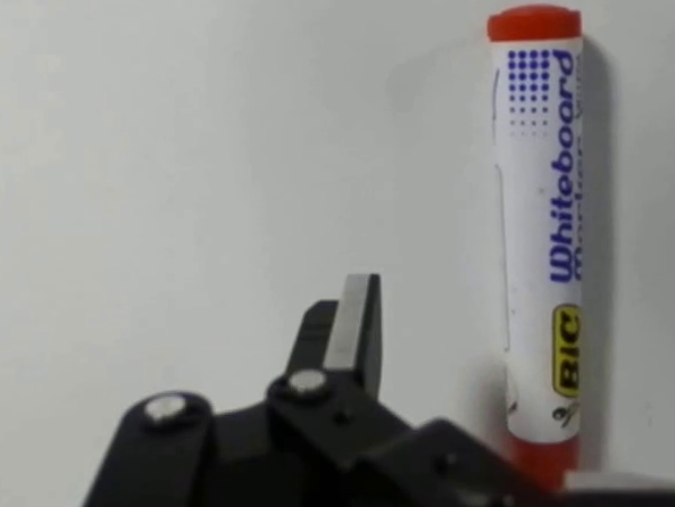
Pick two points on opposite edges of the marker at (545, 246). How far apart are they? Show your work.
Real size ≈ 1.7 cm
Endpoints: (502, 248), (582, 245)
Size in the image = sqrt((582 - 502)^2 + (248 - 245)^2) = 80 px
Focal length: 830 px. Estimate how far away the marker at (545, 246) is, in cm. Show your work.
Depth = focal length * real size / size in the image = 830 * 1.7 / 80 = 17.6 cm
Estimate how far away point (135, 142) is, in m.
0.201
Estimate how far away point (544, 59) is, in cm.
17.0
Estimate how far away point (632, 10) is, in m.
0.188
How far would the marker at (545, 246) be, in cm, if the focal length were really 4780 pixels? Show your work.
Depth = focal length * real size / size in the image = 4780 * 1.7 / 80 = 101.6 cm
